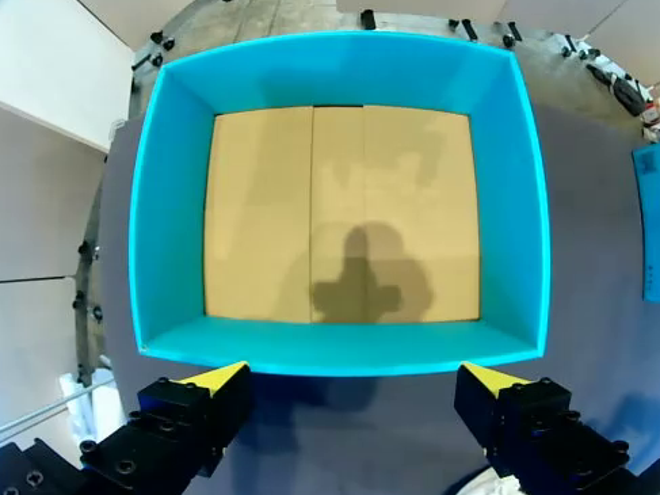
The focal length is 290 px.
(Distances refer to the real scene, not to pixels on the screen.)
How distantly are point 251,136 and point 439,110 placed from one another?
0.837ft

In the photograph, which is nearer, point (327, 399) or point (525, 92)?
point (525, 92)

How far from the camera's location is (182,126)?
0.287 m

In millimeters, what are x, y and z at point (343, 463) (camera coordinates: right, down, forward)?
(12, 314, 332)

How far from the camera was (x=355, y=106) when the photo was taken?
346 millimetres

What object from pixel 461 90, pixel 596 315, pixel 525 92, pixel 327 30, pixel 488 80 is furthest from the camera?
pixel 327 30

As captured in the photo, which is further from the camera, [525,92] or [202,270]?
[202,270]

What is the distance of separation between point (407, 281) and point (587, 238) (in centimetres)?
31.3

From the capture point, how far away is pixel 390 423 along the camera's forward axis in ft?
1.082

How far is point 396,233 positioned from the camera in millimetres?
337

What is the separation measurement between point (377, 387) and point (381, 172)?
27.1 cm

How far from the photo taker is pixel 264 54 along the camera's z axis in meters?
0.243

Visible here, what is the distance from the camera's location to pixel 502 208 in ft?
0.877

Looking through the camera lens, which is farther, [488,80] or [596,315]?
[596,315]

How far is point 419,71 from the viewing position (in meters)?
0.259

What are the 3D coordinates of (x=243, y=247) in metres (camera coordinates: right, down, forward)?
(-0.110, -0.001, 0.351)

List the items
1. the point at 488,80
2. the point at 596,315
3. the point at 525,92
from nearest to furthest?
the point at 525,92, the point at 488,80, the point at 596,315

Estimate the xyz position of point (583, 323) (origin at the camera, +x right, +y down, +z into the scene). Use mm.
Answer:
(396, 117, 308)

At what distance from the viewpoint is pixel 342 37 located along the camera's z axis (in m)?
0.218

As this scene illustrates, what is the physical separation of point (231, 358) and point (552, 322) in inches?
16.41

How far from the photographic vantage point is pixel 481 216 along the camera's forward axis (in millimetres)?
322

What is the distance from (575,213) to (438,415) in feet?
1.202

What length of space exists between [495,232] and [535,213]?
8.6 centimetres
